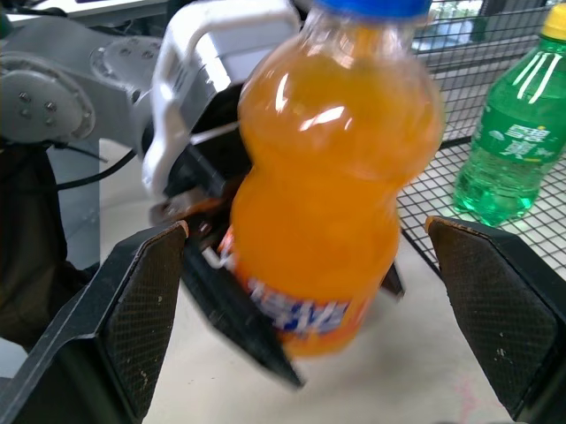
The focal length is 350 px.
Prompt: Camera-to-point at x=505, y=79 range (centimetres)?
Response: 24.8

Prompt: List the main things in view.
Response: Two bottles, gripper fingers, robot arm, pale surface, black mesh

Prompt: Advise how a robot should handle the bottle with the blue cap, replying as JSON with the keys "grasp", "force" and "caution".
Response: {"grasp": "close the fingers around the sides of the body, near the narrower waist", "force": "firm but gentle", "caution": "keep it upright and avoid squeezing the plastic too hard"}

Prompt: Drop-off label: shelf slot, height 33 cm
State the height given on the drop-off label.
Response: 33 cm

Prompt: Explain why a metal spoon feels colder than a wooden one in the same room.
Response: Metal conducts heat away from your hand faster than wood does.

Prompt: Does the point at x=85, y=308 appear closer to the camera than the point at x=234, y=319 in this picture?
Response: Yes

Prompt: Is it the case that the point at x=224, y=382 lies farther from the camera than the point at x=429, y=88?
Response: Yes

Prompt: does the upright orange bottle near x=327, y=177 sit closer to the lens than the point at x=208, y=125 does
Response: Yes

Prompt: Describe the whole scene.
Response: A bottle of orange liquid with a blue cap is close to the camera, with a white and black robotic gripper right behind it. A green bottle with a yellow cap is at the upper right, near black wire mesh. Dark gripper fingers reach in from both lower sides over a pale surface.

